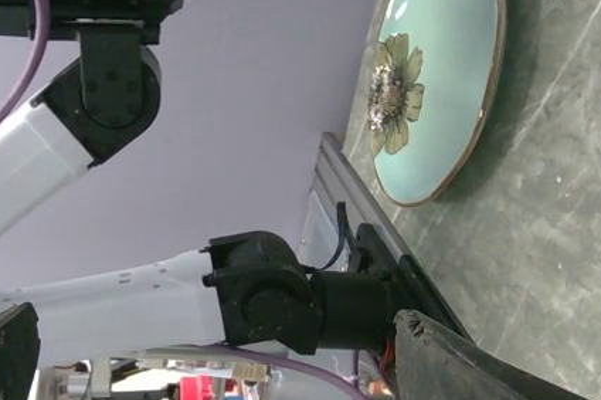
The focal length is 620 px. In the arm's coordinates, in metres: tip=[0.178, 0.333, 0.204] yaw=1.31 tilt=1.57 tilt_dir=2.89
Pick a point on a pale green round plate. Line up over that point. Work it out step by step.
Pale green round plate: at (435, 64)
Spot straight below the gripper: right of the picture
Offset right in the picture ~ -0.109 m
Offset up in the picture ~ 0.305 m
Picture right, in the arm's axes = (cos(yaw), sin(yaw)) = (cos(1.31), sin(1.31)) = (0.258, 0.966)
Picture up, in the arm's axes = (-sin(yaw), cos(yaw)) = (-0.966, 0.258)
Move = offset right * picture right + offset up * picture up = -0.109 * (0.258, 0.966) + 0.305 * (-0.966, 0.258) = (-0.323, -0.027) m
New position = tip + move = (0.178, 0.333) + (-0.323, -0.027) = (-0.145, 0.306) m
Length of the move = sqrt((-0.323)**2 + (-0.027)**2) = 0.324 m
Lined up before moving (within 0.02 m)? 0.324 >= 0.02, so no
